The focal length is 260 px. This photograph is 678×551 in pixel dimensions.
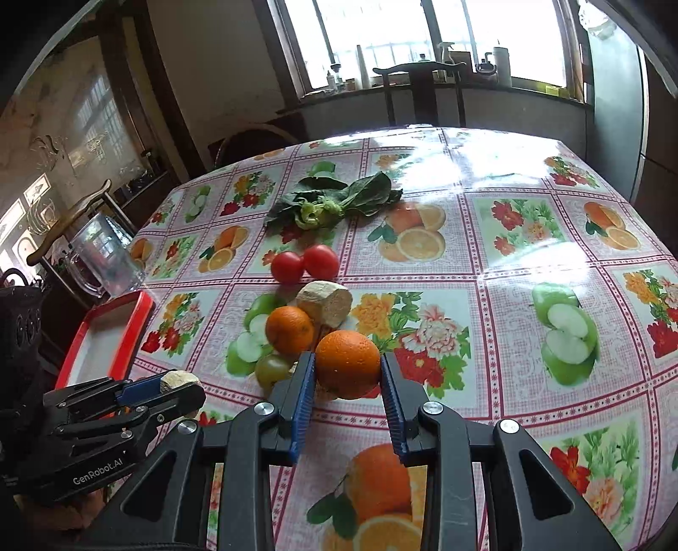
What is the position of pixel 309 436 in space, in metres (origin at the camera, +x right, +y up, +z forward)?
(-0.023, -0.092, 0.147)

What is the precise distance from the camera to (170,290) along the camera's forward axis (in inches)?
12.01

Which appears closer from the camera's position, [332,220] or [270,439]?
[270,439]

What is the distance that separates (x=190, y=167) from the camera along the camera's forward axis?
57.82 inches

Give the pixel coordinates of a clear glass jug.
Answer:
(105, 259)

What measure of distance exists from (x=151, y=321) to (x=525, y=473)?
1.229ft

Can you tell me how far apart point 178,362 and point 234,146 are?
1.791m

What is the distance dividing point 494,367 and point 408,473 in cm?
8.7

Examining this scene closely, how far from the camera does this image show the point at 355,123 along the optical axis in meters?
1.264

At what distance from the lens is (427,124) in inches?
39.58

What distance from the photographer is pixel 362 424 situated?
146 millimetres

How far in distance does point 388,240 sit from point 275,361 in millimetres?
160

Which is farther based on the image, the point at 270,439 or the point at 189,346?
the point at 189,346

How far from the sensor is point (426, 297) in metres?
0.201

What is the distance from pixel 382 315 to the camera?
0.200 m

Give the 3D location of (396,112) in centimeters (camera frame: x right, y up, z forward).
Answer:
(26.1, 92.8, 110.2)

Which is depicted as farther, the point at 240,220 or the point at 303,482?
the point at 240,220

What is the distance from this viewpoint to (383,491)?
0.114 m
